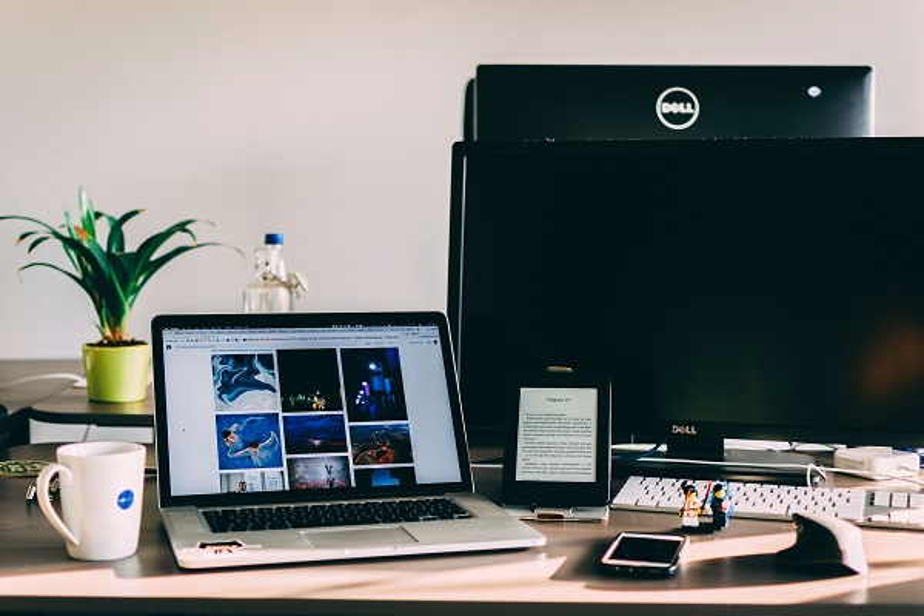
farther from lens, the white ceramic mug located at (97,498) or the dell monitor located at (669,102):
the dell monitor
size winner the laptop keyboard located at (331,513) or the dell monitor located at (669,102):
the dell monitor
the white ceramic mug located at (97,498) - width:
0.4 feet
